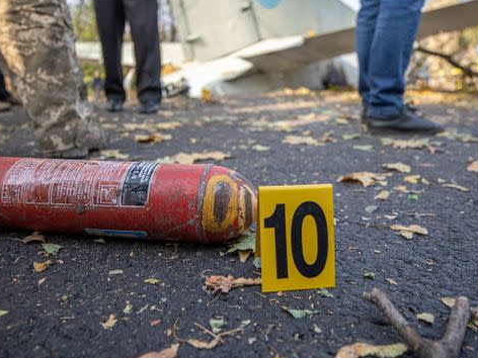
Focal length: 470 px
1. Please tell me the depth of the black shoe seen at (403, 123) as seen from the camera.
Its depth is about 5.0 ft.
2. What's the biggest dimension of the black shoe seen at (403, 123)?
close to 0.8 ft
